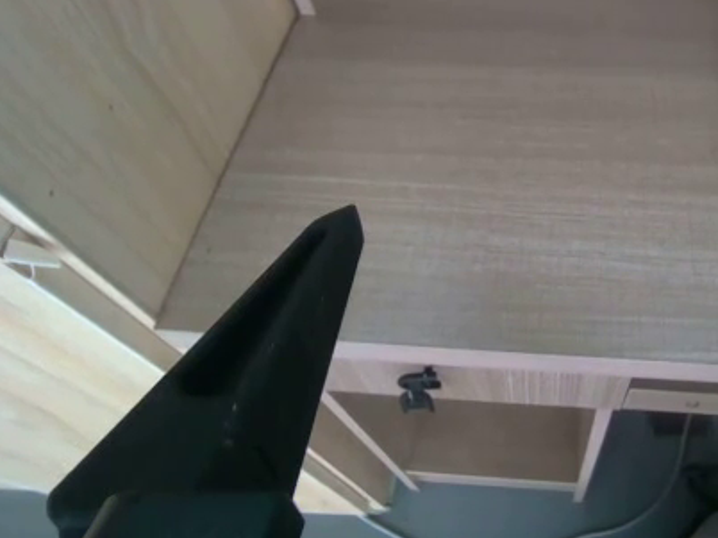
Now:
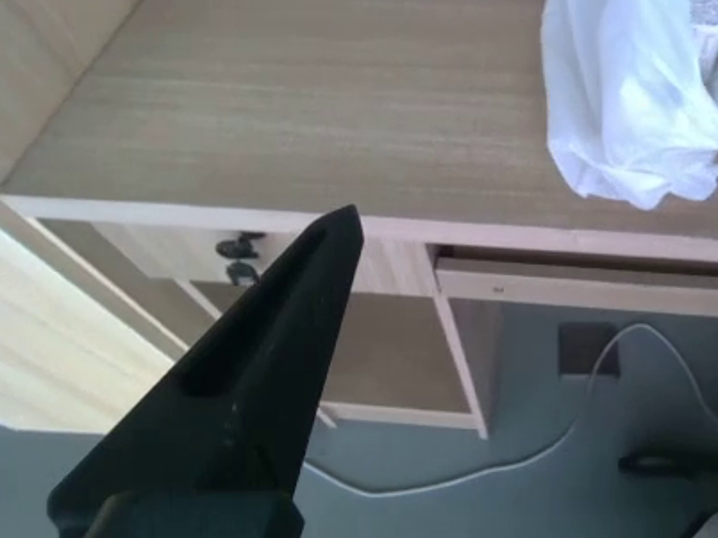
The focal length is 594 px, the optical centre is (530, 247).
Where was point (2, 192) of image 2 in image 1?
[160, 326]
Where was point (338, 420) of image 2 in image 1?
[419, 483]
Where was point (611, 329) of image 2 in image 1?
hidden
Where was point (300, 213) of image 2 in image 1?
[517, 353]
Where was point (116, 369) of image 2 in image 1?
hidden
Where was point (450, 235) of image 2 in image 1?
[690, 375]
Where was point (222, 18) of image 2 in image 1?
[367, 96]
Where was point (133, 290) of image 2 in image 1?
hidden
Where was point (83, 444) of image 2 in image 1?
hidden
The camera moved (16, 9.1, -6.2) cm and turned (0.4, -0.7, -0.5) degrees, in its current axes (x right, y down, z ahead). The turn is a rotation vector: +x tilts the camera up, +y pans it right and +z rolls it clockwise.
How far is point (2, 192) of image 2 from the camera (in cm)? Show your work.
In image 1: (160, 326)
Lens distortion: small
Without the rotation = (160, 326) rotated by (-0.4, 0.7, 0.5) degrees = (169, 326)
Parallax in x = 169 - 2 = 167 px
Pixels from centre = 169 - 530 = -361 px
Depth = (focal length * move right - pixels from centre * move ahead) / parallax = (594 * 16 - (-361) * (-6.2)) / 167 = (9504 - 2238.2) / 167 = 7265.8 / 167 = 43.5 cm
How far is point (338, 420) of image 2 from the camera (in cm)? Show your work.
In image 1: (419, 483)
Lens distortion: small
Without the rotation = (419, 483) rotated by (-0.4, 0.7, 0.5) degrees = (424, 486)
Parallax in x = 424 - 338 = 86 px
Pixels from centre = 424 - 530 = -106 px
Depth = (focal length * move right - pixels from centre * move ahead) / parallax = (594 * 16 - (-106) * (-6.2)) / 86 = (9504 - 657.2) / 86 = 8846.8 / 86 = 102.9 cm
